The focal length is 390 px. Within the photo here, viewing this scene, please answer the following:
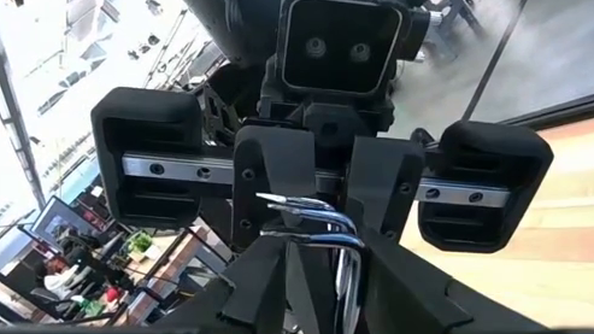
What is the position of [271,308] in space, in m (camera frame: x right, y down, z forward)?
(-0.005, 0.028, 0.078)

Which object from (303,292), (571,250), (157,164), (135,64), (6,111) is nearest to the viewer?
(303,292)

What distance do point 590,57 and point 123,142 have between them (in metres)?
2.416

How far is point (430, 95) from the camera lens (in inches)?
119.71

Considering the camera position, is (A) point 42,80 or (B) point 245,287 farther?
(A) point 42,80

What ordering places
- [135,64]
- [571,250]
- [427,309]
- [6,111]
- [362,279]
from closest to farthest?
[427,309] → [362,279] → [571,250] → [6,111] → [135,64]

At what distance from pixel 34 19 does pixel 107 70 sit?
31.84 inches

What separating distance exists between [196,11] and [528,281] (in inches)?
17.42

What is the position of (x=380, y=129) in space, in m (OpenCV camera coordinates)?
(0.037, -0.017, 0.176)

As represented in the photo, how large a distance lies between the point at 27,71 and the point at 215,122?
14.378 feet

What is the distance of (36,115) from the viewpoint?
13.053ft

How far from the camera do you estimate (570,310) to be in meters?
0.384

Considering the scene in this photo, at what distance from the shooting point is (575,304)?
385mm

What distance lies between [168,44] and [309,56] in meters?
4.564

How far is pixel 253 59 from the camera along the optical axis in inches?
8.70

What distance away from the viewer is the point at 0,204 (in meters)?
4.033

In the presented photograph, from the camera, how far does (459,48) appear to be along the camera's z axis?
127.55 inches

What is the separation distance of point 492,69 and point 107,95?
2890 millimetres

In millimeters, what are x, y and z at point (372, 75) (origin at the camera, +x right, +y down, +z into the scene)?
(32, -39, 169)

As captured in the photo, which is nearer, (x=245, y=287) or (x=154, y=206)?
(x=245, y=287)

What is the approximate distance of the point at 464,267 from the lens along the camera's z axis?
519mm

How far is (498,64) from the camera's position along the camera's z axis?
2588 millimetres

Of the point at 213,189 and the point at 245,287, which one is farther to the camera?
the point at 213,189
